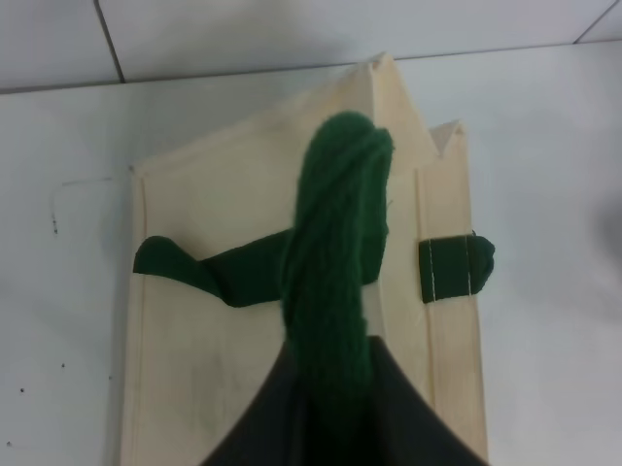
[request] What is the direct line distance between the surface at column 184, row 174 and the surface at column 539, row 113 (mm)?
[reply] ~314 mm
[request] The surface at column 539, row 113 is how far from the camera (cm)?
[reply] ~52.6 cm
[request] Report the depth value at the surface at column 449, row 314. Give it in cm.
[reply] ~46.3 cm
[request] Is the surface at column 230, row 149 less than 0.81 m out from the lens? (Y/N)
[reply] Y
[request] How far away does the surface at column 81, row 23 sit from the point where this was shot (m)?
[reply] ~0.422 m
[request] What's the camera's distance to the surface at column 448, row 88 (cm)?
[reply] ~52.3 cm
